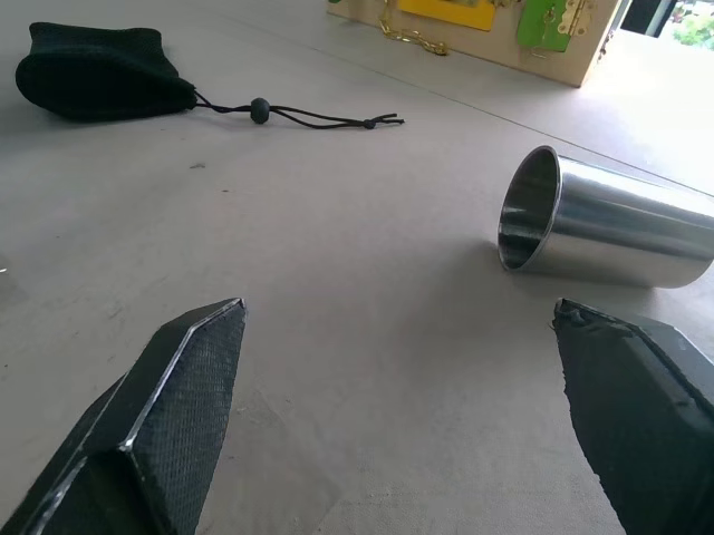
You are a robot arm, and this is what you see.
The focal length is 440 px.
Say which is more distant from the camera: the spot at pixel (210, 349) or the spot at pixel (268, 508).

the spot at pixel (268, 508)

For this photo, is the spot at pixel (121, 336) or the spot at pixel (384, 247) closer to the camera?

the spot at pixel (121, 336)

depth of the spot at pixel (283, 387)
No need to be exact.

about 16 cm

In terms of distance from the camera, by what margin does the spot at pixel (366, 301) exceed the spot at pixel (459, 406)? No need to be exact.

about 4 cm

Give the 3D distance separating the spot at pixel (268, 508) and the spot at pixel (384, 247). No need to be exact.

about 13 cm

How far apart are the spot at pixel (121, 336) and the spot at pixel (366, 301) in real space, point to point? No need to be exact.

about 10 cm

